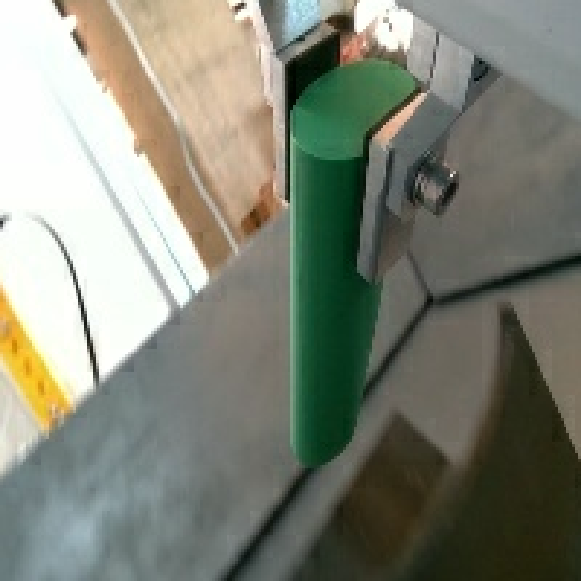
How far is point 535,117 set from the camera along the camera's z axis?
383 mm

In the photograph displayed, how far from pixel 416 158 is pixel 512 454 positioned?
0.376 ft

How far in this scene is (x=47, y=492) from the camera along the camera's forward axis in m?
0.383

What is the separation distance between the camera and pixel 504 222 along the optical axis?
39.8 cm

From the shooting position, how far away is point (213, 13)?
3.230m

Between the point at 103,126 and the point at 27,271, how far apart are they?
0.151 meters

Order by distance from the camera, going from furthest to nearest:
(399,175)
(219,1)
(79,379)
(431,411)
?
(219,1) > (79,379) > (431,411) > (399,175)

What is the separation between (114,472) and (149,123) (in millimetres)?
3221

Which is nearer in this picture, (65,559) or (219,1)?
(65,559)

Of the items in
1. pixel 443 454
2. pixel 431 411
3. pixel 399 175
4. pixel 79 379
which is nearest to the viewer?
pixel 399 175

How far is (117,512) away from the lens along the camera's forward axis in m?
0.367

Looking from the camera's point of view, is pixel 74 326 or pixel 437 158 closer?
pixel 437 158

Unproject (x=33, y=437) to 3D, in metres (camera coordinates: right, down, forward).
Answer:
(-0.282, 0.121, 0.506)

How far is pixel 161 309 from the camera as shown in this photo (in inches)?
22.34

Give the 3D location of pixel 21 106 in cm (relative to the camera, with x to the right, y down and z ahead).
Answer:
(-30.4, -15.7, 53.0)

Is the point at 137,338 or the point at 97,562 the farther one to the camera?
the point at 137,338

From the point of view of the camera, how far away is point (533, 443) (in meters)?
0.179

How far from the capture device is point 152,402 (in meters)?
0.425

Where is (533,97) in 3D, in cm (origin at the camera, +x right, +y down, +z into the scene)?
(21.3, -12.7, 39.0)

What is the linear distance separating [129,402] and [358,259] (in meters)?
0.350

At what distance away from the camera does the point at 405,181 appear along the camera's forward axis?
10.4 centimetres

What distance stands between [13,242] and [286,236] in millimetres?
303

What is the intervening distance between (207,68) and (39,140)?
280.9 centimetres
